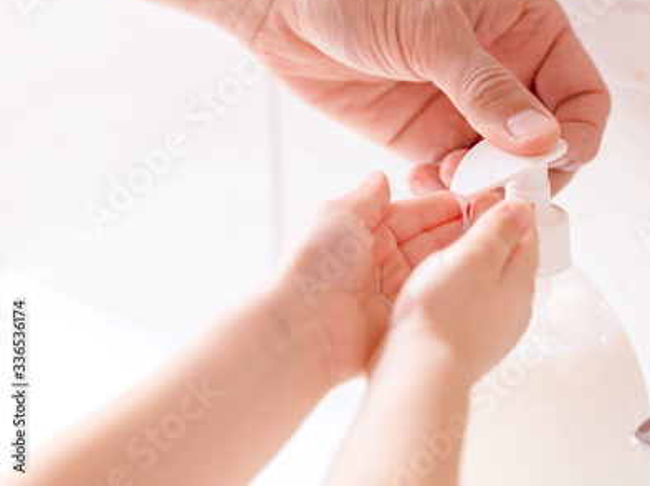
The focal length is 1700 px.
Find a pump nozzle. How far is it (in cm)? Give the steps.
Pixel: (525, 189)
Endpoints: (477, 144), (569, 265)
Span in pixels = √((569 - 477)² + (265 - 144)²) = 152 px
Actual span ≈ 6.0 cm
Distance from the camera = focal length · actual span / span in pixels = 1700 · 6.0 / 152 = 67.1 cm
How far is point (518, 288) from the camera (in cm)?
62.6
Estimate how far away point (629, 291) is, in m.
0.785
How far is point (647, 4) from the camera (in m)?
0.725
